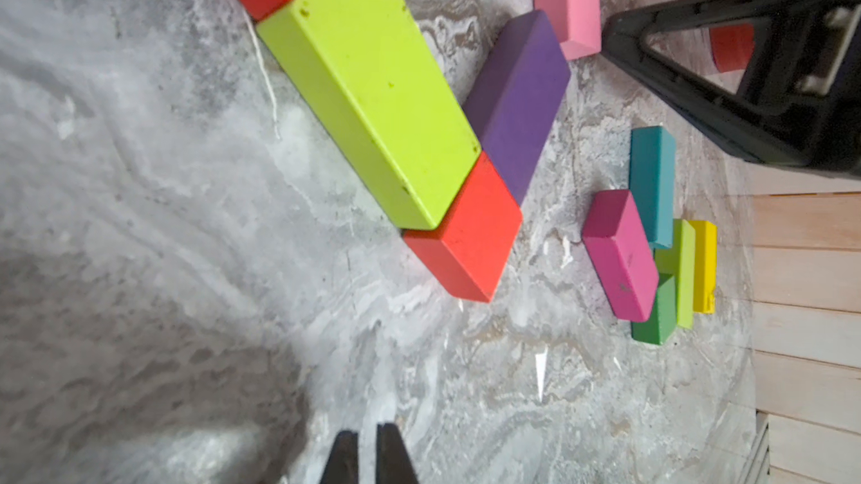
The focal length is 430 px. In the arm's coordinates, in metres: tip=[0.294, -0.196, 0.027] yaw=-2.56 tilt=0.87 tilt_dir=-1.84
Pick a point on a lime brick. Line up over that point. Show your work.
Lime brick: at (347, 44)
Spot straight below the gripper: (333, 424)
Offset right in the picture ≈ -0.009 m, ignoring height (the point only appears right of the landing spot because of the viewpoint)
Offset up in the picture ≈ 0.080 m
Picture right, in the arm's axes = (cos(yaw), sin(yaw)) = (cos(-2.56), sin(-2.56)) = (-0.836, -0.549)
Picture up, in the arm's axes = (-sin(yaw), cos(yaw)) = (0.549, -0.836)
Move = offset right × picture right + offset up × picture up = -0.009 × (-0.836, -0.549) + 0.080 × (0.549, -0.836) = (0.051, -0.062) m
Target = tip + move = (0.294, -0.196) + (0.051, -0.062) = (0.345, -0.258) m
Distance to move = √(0.051² + (-0.062)²) = 0.080 m
Lined up already (within 0.02 m)? 0.080 ≥ 0.02, so no
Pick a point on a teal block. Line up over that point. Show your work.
Teal block: at (652, 148)
Spot straight below the gripper: (333, 424)
Offset right in the picture ≈ 0.201 m
Offset up in the picture ≈ 0.083 m
Picture right, in the arm's axes = (cos(yaw), sin(yaw)) = (cos(-2.56), sin(-2.56)) = (-0.836, -0.549)
Picture up, in the arm's axes = (-sin(yaw), cos(yaw)) = (0.549, -0.836)
Move = offset right × picture right + offset up × picture up = 0.201 × (-0.836, -0.549) + 0.083 × (0.549, -0.836) = (-0.122, -0.180) m
Target = tip + move = (0.294, -0.196) + (-0.122, -0.180) = (0.172, -0.376) m
Distance to move = √((-0.122)² + (-0.180)²) = 0.217 m
Lined up already (within 0.02 m)? 0.217 ≥ 0.02, so no
